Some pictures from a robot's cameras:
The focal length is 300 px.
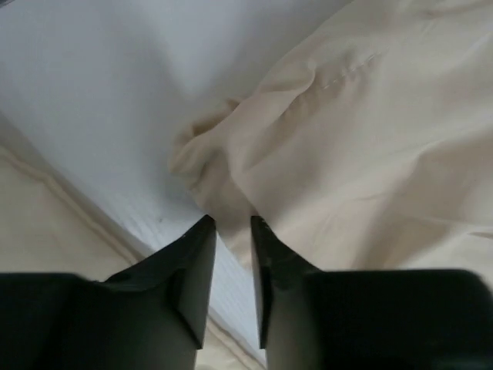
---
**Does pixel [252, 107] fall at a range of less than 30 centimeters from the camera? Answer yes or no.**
yes

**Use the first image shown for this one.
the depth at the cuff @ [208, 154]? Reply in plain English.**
13.9 centimeters.

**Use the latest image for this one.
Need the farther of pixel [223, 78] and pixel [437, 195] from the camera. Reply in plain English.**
Pixel [437, 195], I'd say.

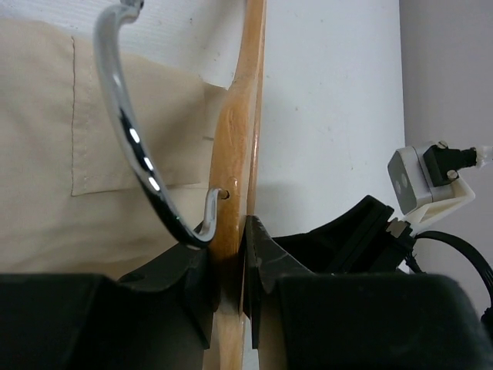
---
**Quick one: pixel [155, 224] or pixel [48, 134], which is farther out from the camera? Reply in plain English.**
Pixel [155, 224] is more distant.

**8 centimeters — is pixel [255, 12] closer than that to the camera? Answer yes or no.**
no

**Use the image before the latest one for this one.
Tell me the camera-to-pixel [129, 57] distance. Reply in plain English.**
About 12.2 centimeters.

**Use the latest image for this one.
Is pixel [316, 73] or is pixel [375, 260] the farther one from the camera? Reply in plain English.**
Probably pixel [316, 73].

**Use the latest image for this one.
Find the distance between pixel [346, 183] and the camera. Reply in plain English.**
Looks like 35.7 centimeters.

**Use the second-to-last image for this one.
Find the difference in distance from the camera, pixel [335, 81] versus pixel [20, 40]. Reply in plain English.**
3.3 centimeters farther.

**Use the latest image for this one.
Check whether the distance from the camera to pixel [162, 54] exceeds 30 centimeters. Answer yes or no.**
no

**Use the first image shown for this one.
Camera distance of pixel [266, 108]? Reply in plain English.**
It's roughly 13.8 centimeters from the lens.

